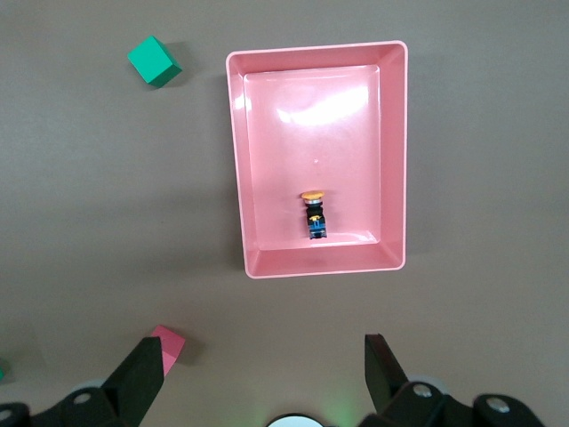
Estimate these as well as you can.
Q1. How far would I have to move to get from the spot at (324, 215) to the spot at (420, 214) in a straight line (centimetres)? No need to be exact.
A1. My estimate is 17 centimetres.

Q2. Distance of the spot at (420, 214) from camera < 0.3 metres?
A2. no

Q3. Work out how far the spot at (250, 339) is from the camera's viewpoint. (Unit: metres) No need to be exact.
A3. Roughly 0.66 metres.

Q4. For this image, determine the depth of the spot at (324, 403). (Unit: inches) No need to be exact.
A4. Depth: 27 inches.

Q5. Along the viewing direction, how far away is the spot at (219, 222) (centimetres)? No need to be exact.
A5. 60 centimetres.

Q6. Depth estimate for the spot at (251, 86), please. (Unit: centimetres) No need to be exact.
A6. Around 55 centimetres.

